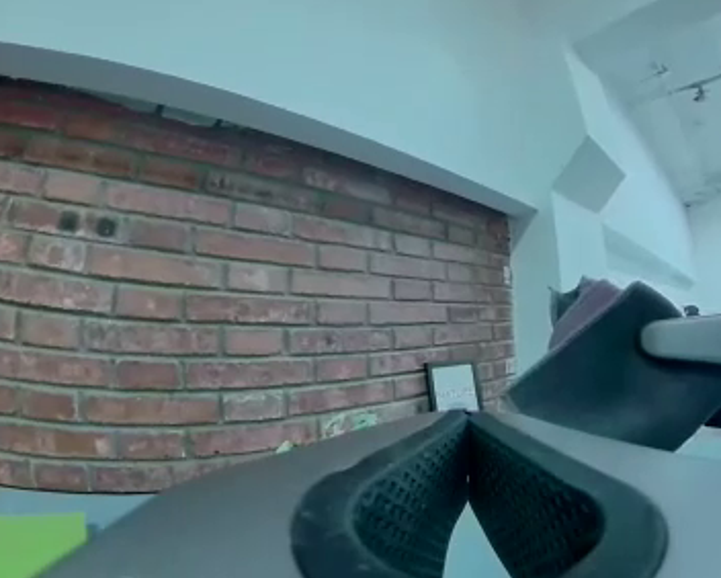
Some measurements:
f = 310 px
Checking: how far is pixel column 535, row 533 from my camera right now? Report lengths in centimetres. around 6.5 cm
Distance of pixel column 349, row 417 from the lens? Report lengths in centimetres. around 67.6 cm
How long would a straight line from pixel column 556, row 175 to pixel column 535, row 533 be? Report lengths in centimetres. around 104.3 cm
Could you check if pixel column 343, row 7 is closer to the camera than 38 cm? nope
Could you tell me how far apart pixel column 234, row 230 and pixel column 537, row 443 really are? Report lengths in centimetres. around 63.7 cm
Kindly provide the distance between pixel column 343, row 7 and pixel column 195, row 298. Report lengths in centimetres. around 72.4 cm
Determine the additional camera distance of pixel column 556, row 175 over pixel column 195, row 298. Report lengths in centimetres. around 24.1 cm
